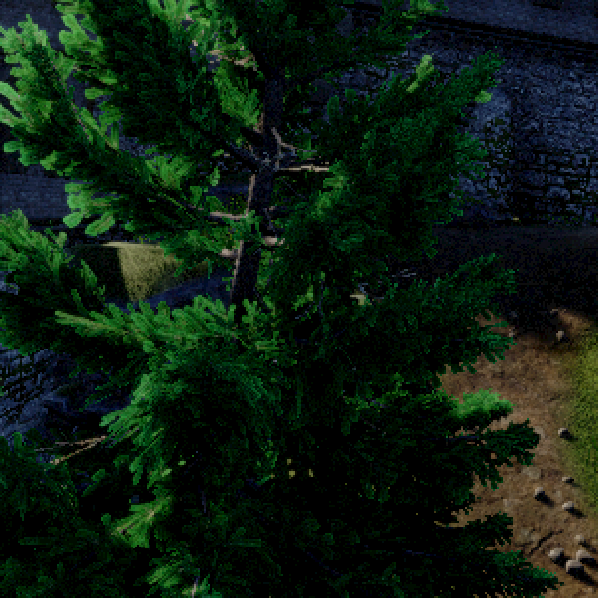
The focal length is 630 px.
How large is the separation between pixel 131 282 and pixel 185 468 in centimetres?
1112

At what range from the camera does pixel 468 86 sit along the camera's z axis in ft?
14.4

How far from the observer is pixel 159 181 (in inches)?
184

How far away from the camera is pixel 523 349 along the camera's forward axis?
623 inches

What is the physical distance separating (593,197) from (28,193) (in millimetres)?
22268

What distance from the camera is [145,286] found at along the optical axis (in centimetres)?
1510

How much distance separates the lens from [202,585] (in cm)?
318

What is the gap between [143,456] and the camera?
11.8 ft

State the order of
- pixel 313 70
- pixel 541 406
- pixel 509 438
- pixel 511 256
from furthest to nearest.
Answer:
pixel 511 256 → pixel 541 406 → pixel 509 438 → pixel 313 70

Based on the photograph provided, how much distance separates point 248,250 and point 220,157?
21203 mm

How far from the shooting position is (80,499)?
4610 millimetres

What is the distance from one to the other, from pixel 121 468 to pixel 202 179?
2804 mm

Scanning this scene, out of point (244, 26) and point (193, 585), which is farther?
point (244, 26)

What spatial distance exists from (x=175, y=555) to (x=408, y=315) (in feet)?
5.67

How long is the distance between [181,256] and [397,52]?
2439mm

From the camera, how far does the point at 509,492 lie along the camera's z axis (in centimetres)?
1123

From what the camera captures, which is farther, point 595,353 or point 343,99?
point 343,99

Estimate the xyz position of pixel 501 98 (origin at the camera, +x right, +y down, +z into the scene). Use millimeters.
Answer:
(8883, -8790, 25877)

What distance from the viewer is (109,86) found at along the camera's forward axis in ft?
14.2

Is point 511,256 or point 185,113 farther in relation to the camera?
point 511,256

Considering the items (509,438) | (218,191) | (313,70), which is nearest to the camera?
(313,70)

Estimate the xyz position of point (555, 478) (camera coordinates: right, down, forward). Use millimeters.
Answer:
(4703, 3229, 11656)

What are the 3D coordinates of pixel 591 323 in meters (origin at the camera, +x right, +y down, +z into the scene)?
(7.81, 0.72, 16.24)
